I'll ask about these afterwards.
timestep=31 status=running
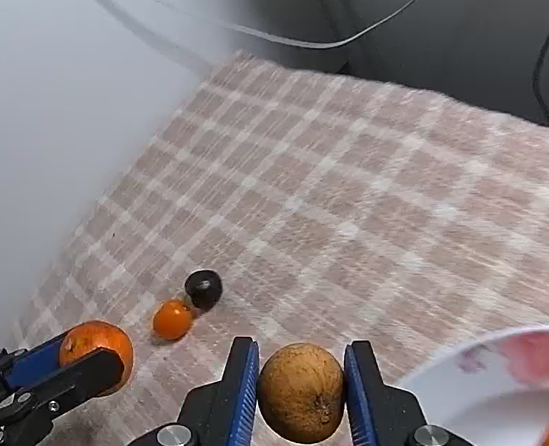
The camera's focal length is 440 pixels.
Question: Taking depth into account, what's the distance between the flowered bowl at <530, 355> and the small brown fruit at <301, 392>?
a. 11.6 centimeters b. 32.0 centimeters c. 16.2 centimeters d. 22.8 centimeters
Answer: a

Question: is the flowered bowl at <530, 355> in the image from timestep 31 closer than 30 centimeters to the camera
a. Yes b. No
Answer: a

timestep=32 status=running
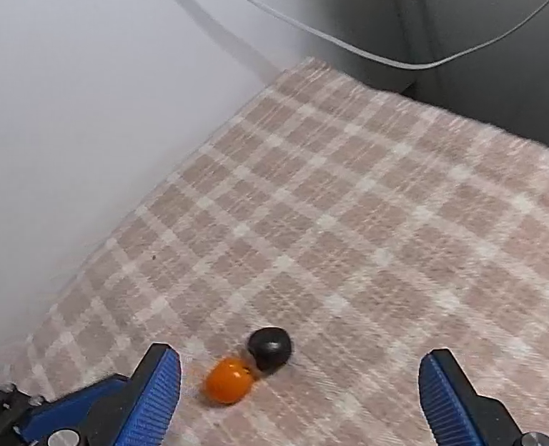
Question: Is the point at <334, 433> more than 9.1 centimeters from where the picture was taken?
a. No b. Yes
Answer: b

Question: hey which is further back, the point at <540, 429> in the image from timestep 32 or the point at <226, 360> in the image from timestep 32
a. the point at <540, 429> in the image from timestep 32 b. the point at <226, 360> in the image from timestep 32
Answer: b

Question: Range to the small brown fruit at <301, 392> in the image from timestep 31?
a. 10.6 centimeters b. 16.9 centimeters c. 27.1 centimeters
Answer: a

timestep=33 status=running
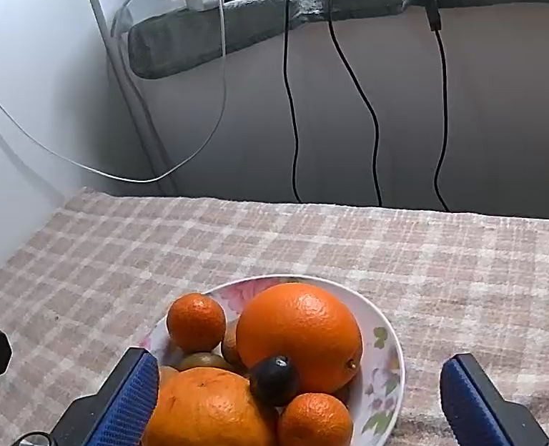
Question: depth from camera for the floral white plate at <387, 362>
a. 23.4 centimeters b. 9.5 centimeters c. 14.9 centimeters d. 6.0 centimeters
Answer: a

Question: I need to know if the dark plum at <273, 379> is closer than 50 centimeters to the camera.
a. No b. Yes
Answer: b

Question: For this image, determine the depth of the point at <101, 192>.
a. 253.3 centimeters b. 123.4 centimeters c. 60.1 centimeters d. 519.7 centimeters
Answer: c

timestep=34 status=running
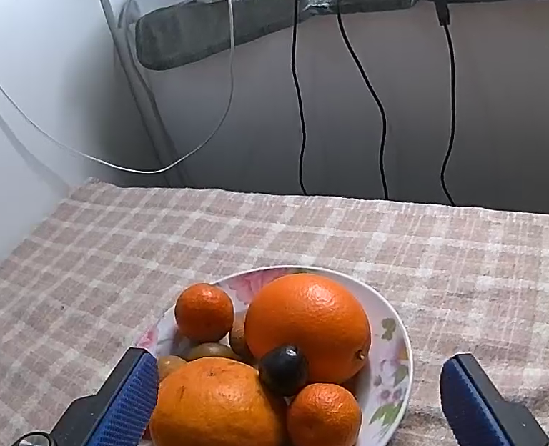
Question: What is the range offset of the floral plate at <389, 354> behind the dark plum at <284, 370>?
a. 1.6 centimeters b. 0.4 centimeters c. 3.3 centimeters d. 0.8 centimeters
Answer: c

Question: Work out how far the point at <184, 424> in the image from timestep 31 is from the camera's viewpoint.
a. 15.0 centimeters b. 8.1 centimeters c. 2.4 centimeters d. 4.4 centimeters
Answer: b

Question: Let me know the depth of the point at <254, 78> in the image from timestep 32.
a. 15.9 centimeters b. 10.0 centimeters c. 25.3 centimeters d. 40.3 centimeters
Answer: d

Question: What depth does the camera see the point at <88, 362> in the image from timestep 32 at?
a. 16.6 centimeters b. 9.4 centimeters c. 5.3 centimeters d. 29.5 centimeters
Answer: d

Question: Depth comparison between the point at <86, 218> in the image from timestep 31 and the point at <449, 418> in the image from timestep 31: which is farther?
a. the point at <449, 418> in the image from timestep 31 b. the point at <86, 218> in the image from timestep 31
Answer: b

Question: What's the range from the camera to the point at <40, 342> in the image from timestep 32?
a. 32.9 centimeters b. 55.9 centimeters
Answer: a

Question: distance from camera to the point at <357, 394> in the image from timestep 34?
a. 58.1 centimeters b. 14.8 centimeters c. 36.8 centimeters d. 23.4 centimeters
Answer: d

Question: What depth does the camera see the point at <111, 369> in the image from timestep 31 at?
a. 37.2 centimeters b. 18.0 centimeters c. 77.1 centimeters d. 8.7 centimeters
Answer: b

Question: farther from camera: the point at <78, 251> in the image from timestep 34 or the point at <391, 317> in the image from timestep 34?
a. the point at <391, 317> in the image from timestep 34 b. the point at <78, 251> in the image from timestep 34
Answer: b

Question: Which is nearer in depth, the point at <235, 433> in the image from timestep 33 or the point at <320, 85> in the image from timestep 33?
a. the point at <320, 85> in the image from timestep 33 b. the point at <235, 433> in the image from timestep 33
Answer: b

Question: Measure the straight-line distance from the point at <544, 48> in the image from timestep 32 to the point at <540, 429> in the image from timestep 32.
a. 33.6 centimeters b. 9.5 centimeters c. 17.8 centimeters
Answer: a

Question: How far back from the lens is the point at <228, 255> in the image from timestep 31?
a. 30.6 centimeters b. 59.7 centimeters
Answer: a

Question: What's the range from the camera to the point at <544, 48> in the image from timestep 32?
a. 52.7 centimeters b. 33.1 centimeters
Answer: b

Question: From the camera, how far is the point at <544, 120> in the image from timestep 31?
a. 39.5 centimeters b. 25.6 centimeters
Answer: a

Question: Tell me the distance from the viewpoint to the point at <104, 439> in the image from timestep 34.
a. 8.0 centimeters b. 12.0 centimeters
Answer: a

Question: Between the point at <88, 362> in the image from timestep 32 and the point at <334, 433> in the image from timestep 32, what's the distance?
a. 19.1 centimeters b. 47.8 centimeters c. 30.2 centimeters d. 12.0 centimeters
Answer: a

